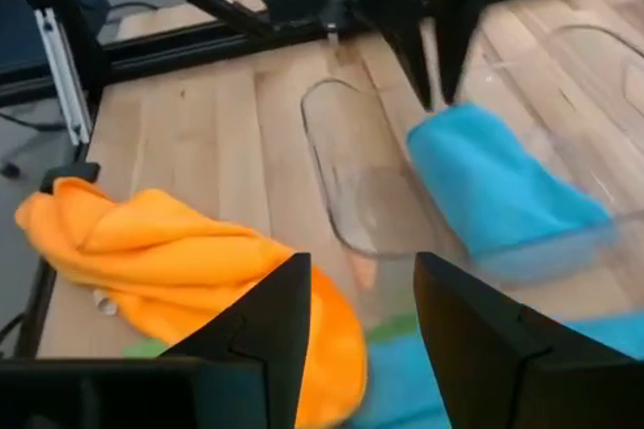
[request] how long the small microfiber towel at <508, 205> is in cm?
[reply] 17.0
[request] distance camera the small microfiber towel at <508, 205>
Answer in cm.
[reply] 30.4
